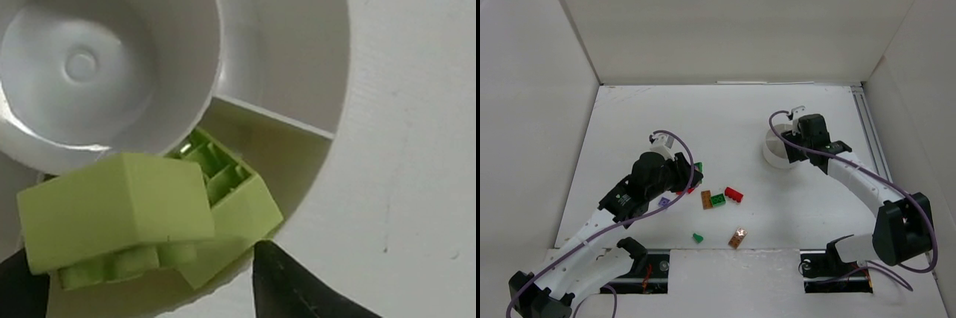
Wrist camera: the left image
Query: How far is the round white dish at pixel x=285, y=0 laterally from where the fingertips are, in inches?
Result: 1.6 to the right
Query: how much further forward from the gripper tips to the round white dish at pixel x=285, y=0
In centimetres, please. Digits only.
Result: 7.7
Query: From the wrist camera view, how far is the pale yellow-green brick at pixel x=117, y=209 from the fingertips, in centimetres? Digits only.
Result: 3.3
